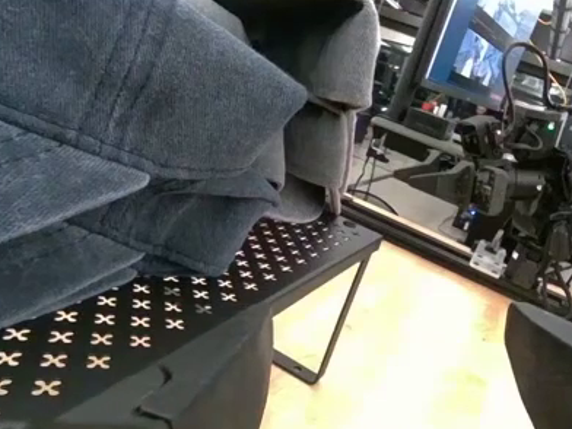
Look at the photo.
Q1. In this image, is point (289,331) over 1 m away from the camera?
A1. No.

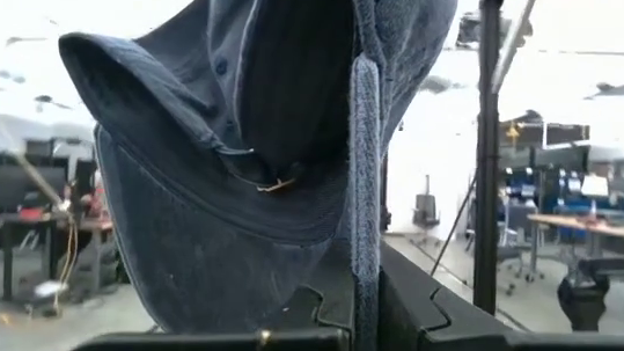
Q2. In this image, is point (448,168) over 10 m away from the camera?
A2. No.

